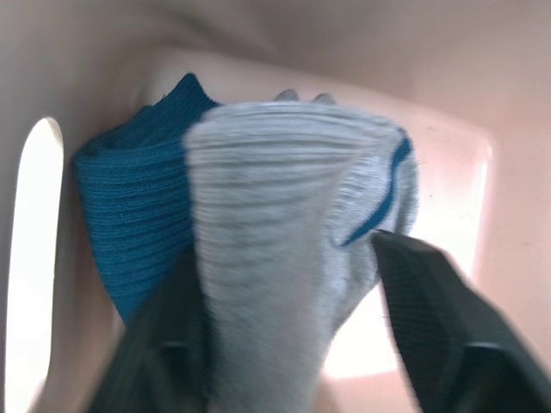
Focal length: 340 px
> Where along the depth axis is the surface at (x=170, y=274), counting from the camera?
Depth: 64 millimeters.
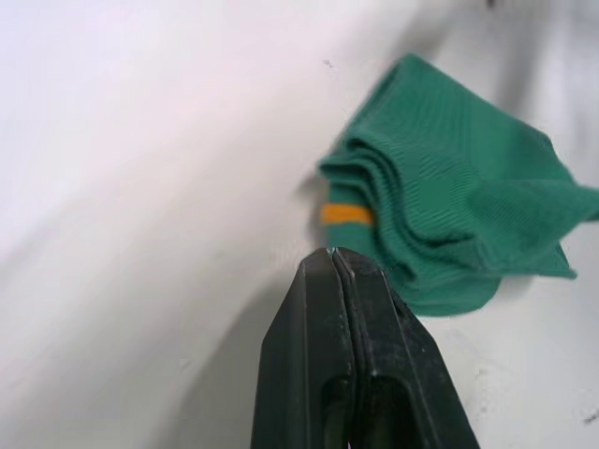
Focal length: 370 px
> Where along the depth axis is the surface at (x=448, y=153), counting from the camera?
Depth: 134 millimeters.
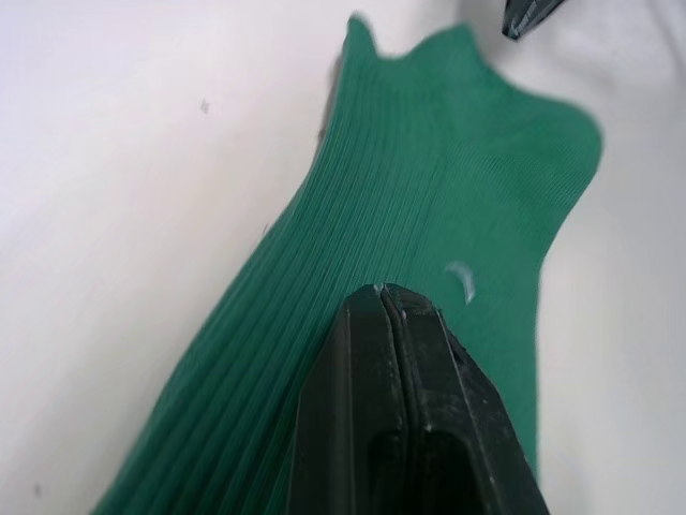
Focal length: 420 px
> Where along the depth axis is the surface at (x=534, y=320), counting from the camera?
Depth: 115 millimeters.
